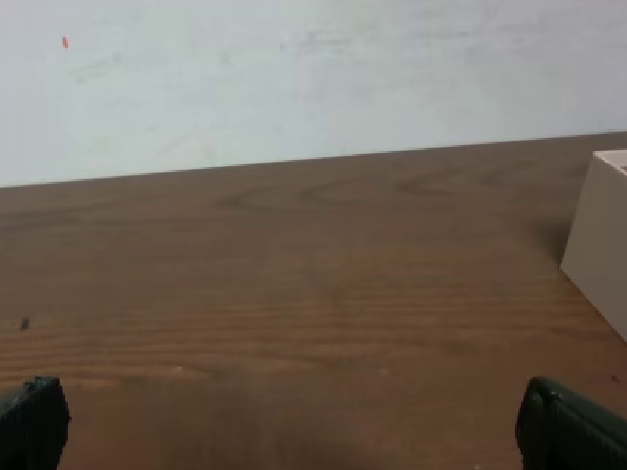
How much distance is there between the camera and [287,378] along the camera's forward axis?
1.027 ft

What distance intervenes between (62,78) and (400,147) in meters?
0.415

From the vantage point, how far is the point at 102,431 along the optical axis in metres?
0.280

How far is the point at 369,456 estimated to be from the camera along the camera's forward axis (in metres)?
0.265

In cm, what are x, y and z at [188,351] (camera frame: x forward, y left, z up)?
(33.6, 9.0, -8.3)

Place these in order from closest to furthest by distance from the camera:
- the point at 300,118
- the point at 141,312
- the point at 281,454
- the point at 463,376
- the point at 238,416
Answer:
the point at 281,454
the point at 238,416
the point at 463,376
the point at 141,312
the point at 300,118

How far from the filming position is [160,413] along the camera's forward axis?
291 millimetres

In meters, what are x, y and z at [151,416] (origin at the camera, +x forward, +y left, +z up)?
(0.289, 0.100, -0.112)

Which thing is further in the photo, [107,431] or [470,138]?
[470,138]

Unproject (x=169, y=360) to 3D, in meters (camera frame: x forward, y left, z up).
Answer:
(0.328, 0.101, -0.088)

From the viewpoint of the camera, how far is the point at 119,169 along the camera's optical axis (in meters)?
0.592

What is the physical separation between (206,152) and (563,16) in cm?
44.7

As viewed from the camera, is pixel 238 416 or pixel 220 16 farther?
pixel 220 16

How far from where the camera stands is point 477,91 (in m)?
0.595

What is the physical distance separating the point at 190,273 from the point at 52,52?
1.040 ft

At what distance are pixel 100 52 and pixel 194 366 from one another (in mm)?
387

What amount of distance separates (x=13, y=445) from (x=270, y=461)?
8.16 inches

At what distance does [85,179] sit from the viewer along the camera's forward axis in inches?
23.39

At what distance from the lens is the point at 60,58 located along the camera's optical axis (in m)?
0.516

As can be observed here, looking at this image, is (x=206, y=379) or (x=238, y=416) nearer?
(x=238, y=416)

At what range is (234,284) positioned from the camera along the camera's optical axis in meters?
0.400

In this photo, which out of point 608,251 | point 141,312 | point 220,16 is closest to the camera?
point 608,251

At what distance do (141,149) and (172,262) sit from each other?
21.8cm
